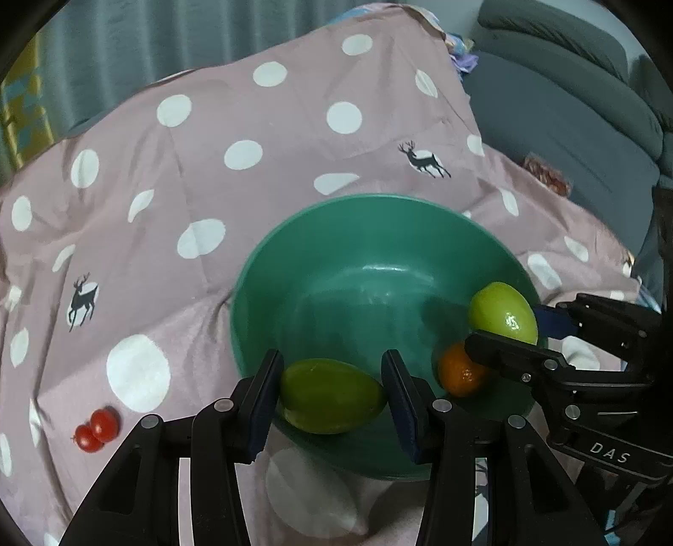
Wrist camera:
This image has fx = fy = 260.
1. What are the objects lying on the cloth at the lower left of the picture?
They are two small, shiny red round items that look like cherry tomatoes.
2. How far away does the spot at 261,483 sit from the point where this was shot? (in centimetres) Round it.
It's roughly 13cm from the lens.
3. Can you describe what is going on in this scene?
Two black grippers are at work over a surface covered with a pinkish cloth that has white spots and dark deer on it. One holds a green item between its jaws at the bottom, and the other, on the right, is by a yellow-green item, with a round green container beneath them. A dark cushioned seat and a grey-blue curtain are in the background.
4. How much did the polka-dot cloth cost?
The photo doesn't show what the cloth cost, so I can't tell.
